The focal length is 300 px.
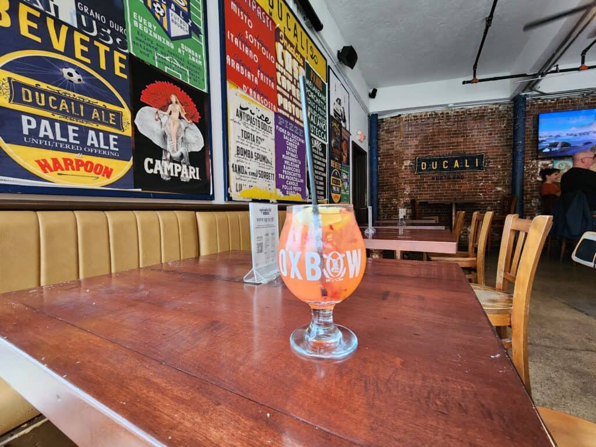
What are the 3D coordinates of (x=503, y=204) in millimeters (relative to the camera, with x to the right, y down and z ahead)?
(4278, -394, 6195)

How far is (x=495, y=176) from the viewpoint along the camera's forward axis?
251 inches

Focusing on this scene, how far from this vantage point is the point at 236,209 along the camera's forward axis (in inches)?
91.7

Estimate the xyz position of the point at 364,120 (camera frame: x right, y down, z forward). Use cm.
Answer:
(146, -225, 651)

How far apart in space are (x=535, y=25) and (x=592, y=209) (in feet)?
10.1

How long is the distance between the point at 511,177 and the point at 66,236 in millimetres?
7421

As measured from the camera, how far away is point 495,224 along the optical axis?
5.93 meters

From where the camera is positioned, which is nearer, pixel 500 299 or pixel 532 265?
pixel 532 265

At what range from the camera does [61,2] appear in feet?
4.17

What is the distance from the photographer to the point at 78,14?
1325 mm

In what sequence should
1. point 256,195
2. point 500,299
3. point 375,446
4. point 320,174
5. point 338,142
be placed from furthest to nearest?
point 338,142
point 320,174
point 256,195
point 500,299
point 375,446

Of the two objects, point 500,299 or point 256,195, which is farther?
point 256,195

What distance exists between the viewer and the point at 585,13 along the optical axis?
3.67m

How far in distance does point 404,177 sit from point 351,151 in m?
2.11

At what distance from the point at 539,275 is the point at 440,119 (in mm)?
3961

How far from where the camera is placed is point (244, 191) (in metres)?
2.41

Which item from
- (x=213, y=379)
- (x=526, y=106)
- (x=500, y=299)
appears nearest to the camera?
(x=213, y=379)

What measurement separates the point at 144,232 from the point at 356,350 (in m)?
1.47

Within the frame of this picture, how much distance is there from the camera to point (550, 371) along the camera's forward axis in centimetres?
175

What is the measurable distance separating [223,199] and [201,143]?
0.44m

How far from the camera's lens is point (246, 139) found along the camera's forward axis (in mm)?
2434

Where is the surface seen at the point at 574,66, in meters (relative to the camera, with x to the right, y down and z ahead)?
(5.18, -2.94, 5.57)

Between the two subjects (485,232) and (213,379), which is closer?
(213,379)
